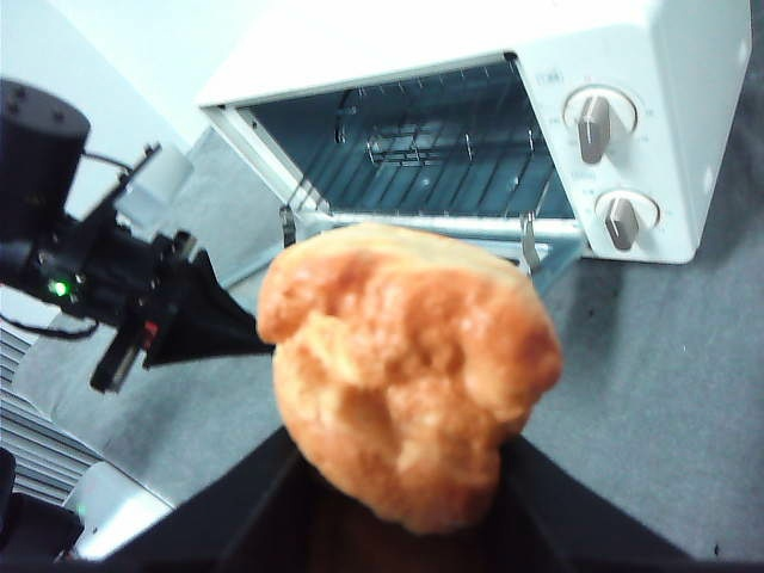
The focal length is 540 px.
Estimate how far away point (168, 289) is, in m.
0.355
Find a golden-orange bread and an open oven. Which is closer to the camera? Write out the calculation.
Golden-orange bread: at (407, 358), depth: about 8.1 cm
Open oven: at (669, 71), depth: about 25.3 cm
Depths: 8.1 < 25.3
Closer to the camera: golden-orange bread
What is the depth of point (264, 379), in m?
0.522
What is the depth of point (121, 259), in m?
0.348
